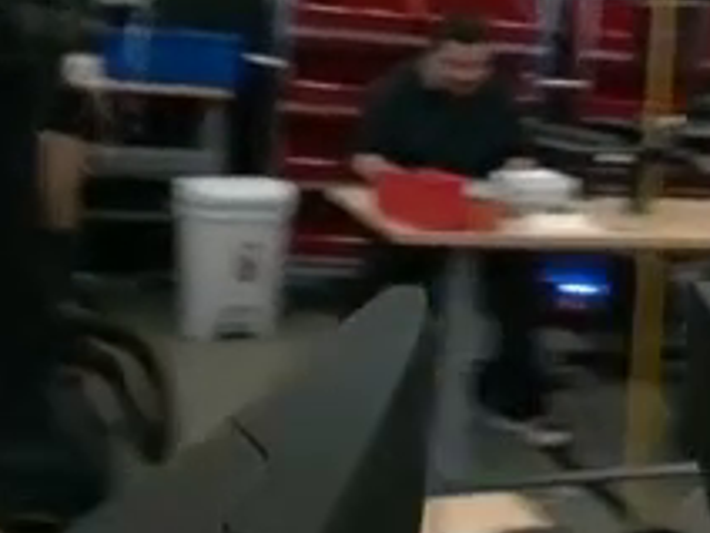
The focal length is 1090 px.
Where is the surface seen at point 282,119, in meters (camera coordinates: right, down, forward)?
(-0.266, -0.569, 4.146)

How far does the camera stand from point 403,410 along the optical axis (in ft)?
0.276

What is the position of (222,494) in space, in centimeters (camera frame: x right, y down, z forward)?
(-0.7, 1.3, 6.6)

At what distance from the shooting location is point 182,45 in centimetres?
399.2

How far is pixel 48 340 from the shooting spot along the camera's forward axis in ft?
2.085

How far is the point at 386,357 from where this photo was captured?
8.8 centimetres

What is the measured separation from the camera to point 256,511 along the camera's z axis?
0.211 ft

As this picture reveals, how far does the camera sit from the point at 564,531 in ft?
2.655

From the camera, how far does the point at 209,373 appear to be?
3.630 meters

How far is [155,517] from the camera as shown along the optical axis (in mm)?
64

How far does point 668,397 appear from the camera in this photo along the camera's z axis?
3.460 meters

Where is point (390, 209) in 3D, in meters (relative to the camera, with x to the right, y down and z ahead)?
(0.087, -0.136, 2.518)
